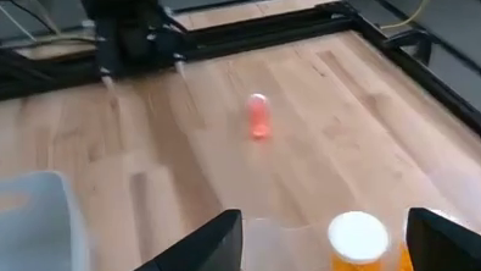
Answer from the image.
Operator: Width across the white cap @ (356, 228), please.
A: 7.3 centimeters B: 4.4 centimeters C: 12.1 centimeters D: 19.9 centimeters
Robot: B
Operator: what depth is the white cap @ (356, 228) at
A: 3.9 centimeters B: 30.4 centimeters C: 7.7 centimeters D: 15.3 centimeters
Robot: B
